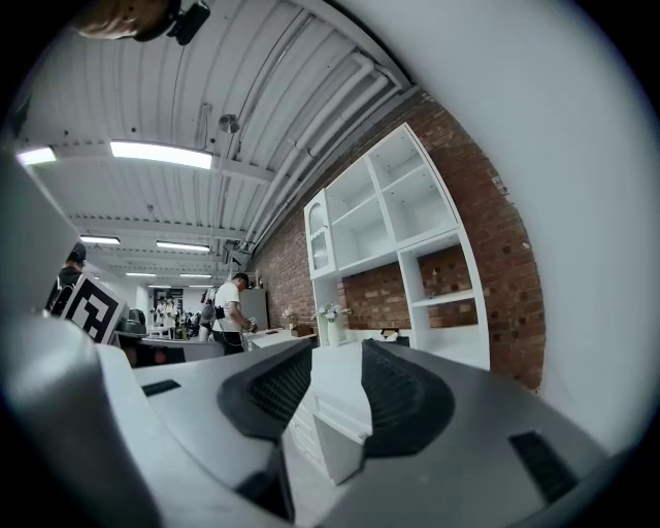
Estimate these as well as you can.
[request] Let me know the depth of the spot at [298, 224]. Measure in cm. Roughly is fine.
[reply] It's about 204 cm away.
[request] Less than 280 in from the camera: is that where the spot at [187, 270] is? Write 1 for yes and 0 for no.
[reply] 1
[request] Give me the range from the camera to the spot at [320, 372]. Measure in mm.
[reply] About 620 mm from the camera.
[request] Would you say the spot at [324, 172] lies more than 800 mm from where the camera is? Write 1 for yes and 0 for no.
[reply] 1
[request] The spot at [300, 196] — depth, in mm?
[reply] Its depth is about 2080 mm.
